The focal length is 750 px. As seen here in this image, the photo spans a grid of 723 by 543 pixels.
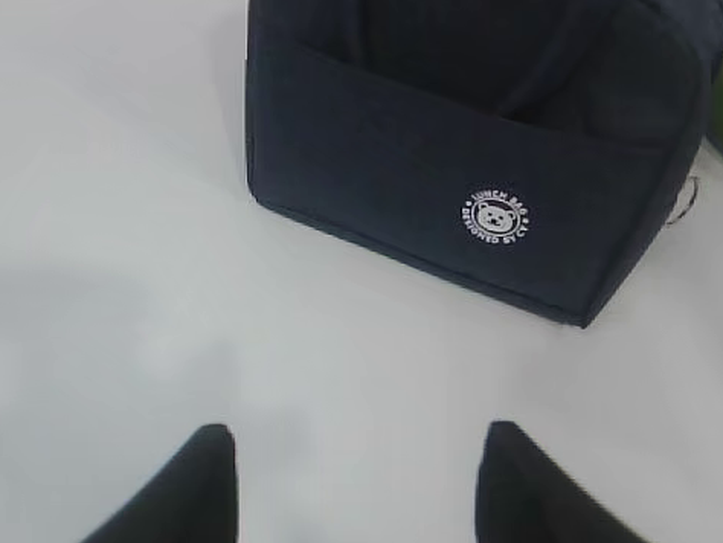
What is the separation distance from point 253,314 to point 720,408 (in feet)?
0.828

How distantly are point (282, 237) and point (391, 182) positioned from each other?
0.283 feet

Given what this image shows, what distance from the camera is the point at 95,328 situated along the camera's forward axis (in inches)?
15.66

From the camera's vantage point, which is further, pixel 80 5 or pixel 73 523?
pixel 80 5

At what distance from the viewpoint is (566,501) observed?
0.305 ft

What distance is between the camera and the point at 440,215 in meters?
0.396

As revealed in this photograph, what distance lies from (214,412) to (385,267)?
0.132 meters

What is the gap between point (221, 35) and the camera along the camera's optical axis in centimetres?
56.0

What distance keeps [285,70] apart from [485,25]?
10.5 centimetres

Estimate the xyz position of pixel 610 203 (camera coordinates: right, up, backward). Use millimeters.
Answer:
(117, 32, -357)

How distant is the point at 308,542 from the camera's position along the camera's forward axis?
13.36 inches

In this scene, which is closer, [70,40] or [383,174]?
[383,174]

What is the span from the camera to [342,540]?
0.341 metres

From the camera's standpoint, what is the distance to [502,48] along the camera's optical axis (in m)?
0.326

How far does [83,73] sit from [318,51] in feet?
0.775

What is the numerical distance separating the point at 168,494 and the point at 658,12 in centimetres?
27.2

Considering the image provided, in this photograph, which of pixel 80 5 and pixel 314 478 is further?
pixel 80 5

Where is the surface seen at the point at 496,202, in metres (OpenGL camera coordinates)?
(0.067, 0.034, -0.374)

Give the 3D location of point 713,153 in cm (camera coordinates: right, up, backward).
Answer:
(23.9, 8.1, -52.3)

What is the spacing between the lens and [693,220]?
483 millimetres

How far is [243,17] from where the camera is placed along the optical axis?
576 mm
